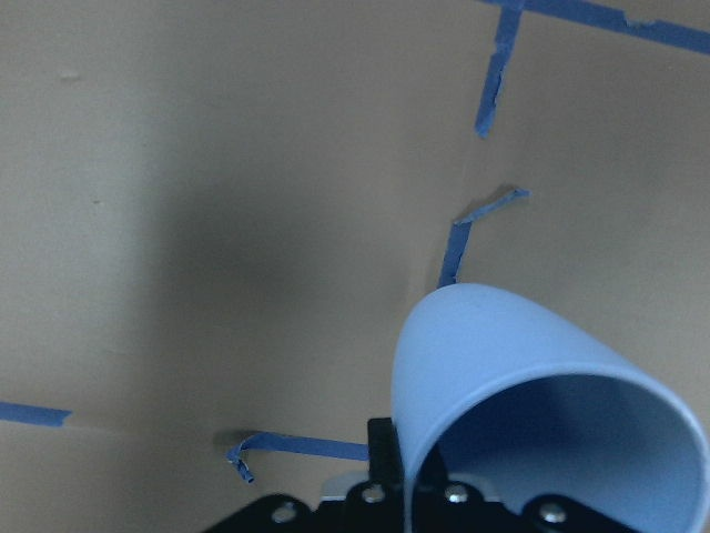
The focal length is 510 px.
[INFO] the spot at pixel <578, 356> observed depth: 141 mm
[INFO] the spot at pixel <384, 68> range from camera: 238 mm
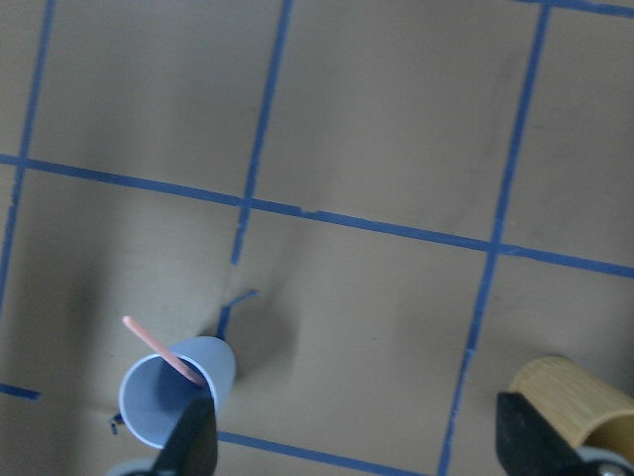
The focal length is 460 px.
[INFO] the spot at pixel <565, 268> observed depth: 440 mm
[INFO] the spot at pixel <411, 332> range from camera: 453 mm
